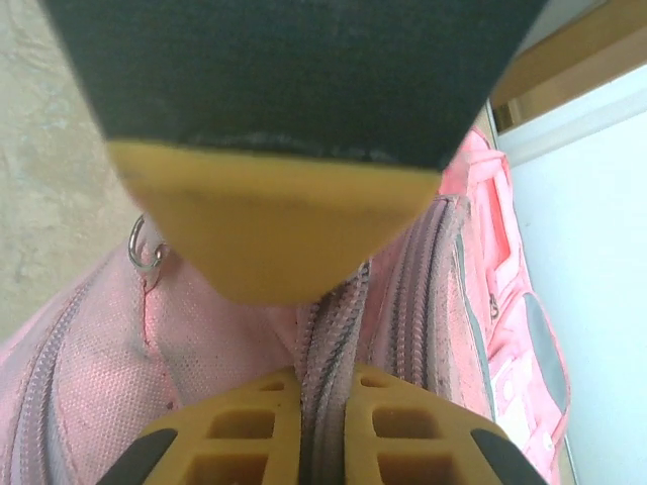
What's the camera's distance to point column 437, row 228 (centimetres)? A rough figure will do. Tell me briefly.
The camera is 11 cm from point column 437, row 228.
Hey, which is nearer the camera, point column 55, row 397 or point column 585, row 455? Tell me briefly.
Point column 55, row 397 is closest.
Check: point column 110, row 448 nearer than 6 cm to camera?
no
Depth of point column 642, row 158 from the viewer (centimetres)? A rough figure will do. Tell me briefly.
That's 51 cm.
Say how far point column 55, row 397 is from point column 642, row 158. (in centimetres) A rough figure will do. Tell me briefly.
Estimated: 65 cm.
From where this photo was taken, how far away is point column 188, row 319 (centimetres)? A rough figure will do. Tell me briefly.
Looks like 11 cm.
